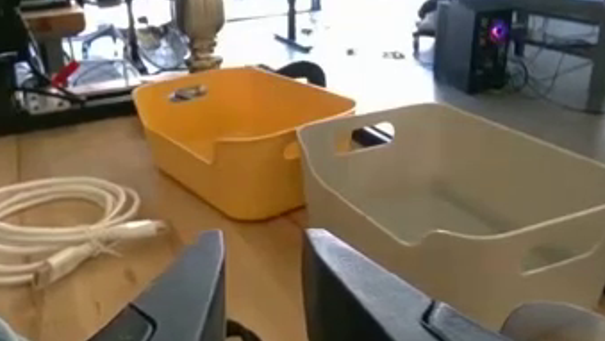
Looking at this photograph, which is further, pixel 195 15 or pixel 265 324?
pixel 195 15

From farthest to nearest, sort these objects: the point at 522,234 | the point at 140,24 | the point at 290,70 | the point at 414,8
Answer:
the point at 414,8 > the point at 140,24 > the point at 290,70 > the point at 522,234

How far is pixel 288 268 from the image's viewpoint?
0.42m

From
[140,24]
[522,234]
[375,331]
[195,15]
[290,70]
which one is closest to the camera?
[375,331]

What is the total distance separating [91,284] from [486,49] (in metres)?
3.61

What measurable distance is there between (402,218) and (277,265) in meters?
0.12

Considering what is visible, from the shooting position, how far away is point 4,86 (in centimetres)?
66.4

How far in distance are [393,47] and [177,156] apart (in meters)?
4.29

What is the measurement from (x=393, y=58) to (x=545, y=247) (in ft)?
13.96

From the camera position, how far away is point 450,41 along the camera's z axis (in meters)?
3.81

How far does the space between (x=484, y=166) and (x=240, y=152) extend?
0.613 feet

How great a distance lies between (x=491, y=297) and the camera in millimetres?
314

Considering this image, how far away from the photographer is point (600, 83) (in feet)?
11.20

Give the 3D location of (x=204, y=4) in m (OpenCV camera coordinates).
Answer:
(-0.113, -0.189, 0.651)

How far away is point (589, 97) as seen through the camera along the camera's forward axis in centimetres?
342.2

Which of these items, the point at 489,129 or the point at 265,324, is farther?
the point at 489,129

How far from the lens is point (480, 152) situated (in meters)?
0.47

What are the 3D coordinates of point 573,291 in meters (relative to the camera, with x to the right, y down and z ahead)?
(0.153, 0.070, 0.356)

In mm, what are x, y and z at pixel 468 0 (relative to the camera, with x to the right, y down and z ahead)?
(1004, -1044, 3723)

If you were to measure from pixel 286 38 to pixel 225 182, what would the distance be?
4.39 meters

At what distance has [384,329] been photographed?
0.07 meters

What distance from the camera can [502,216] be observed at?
45.7 centimetres

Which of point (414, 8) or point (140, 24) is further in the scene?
point (414, 8)
